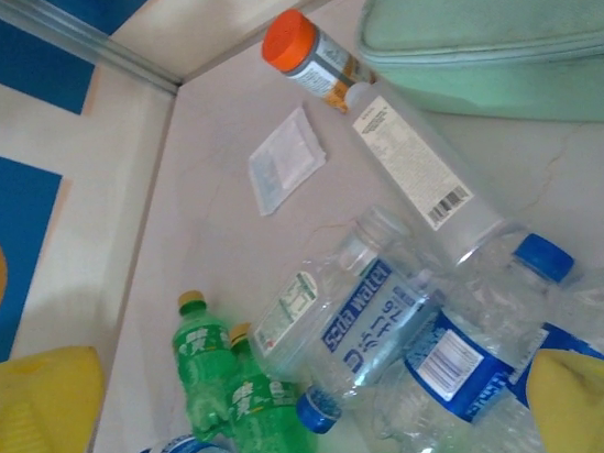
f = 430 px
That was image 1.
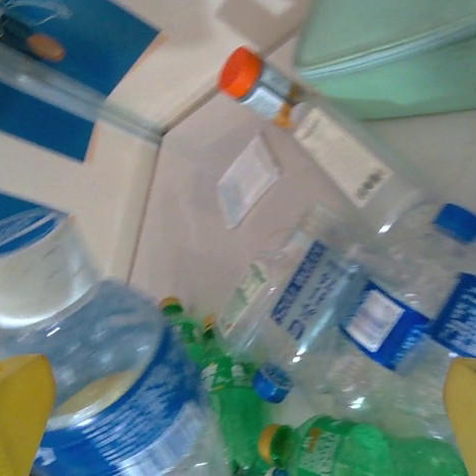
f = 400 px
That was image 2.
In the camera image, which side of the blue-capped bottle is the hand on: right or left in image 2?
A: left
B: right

A

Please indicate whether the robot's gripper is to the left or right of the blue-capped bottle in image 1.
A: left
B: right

A

